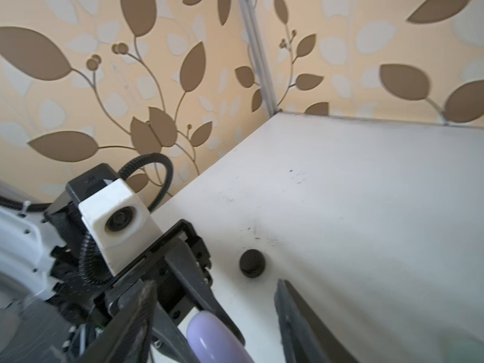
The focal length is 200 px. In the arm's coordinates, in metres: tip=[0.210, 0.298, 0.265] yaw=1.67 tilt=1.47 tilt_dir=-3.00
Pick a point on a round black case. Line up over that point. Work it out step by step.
Round black case: pixel (252, 262)
Spot straight below the gripper: (244, 335)
Gap right in the image ≈ -0.025 m (as if seen from straight overhead; perspective puts the point's pixel right of the landing spot)
Gap up in the image ≈ 0.176 m
Image right, in the arm's axes = (cos(yaw), sin(yaw)) = (cos(1.67), sin(1.67)) = (-0.099, 0.995)
Image up, in the arm's axes = (-sin(yaw), cos(yaw)) = (-0.995, -0.099)
Move = gap right × image right + gap up × image up = -0.025 × (-0.099, 0.995) + 0.176 × (-0.995, -0.099) = (-0.173, -0.042) m
Target = tip + move = (0.210, 0.298) + (-0.173, -0.042) = (0.037, 0.256) m
Distance to move = √((-0.173)² + (-0.042)²) = 0.178 m
Lined up already (within 0.02 m)? 0.178 ≥ 0.02, so no
